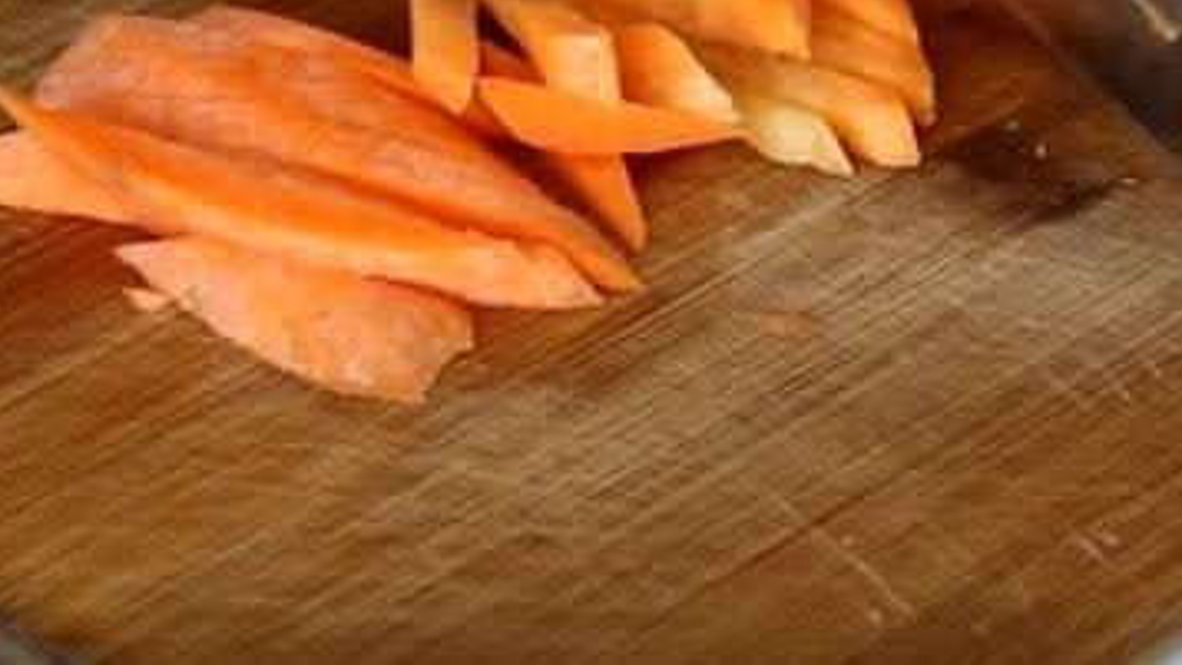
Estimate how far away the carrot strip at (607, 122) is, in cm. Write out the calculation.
Opposite edges: (478, 88), (738, 137)
Physical size ~ 3.1 cm
Apparent size = sqrt((738 - 478)**2 + (137 - 88)**2) = 265 px
Focal length ~ 4630 px
Distance = focal length * physical size / apparent size = 4630 * 3.1 / 265 = 54.2 cm
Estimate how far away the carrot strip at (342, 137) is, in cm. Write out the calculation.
Opposite edges: (39, 81), (638, 277)
Physical size ~ 7.4 cm
Apparent size = sqrt((638 - 39)**2 + (277 - 81)**2) = 630 px
Distance = focal length * physical size / apparent size = 4630 * 7.4 / 630 = 54.4 cm
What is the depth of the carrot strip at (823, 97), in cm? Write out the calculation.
Opposite edges: (693, 50), (916, 119)
Physical size ~ 2.8 cm
Apparent size = sqrt((916 - 693)**2 + (119 - 50)**2) = 233 px
Distance = focal length * physical size / apparent size = 4630 * 2.8 / 233 = 55.6 cm
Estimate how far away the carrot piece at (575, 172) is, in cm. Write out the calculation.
Opposite edges: (479, 65), (647, 224)
Physical size ~ 2.7 cm
Apparent size = sqrt((647 - 479)**2 + (224 - 65)**2) = 231 px
Distance = focal length * physical size / apparent size = 4630 * 2.7 / 231 = 54.1 cm
